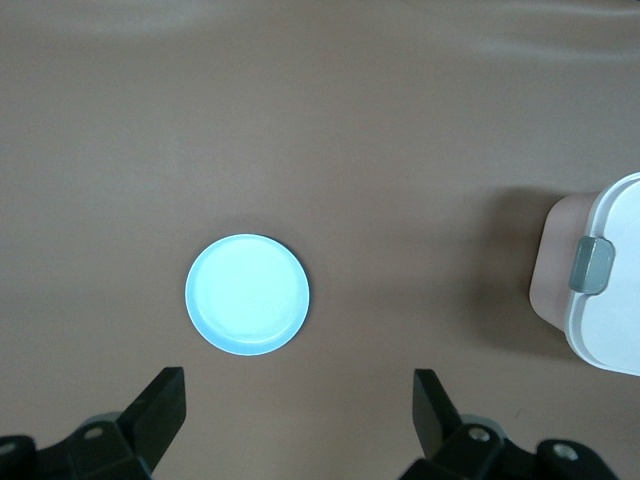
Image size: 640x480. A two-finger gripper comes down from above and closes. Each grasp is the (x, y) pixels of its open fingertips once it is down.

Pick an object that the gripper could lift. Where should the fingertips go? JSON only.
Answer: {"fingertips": [[282, 320], [301, 335]]}

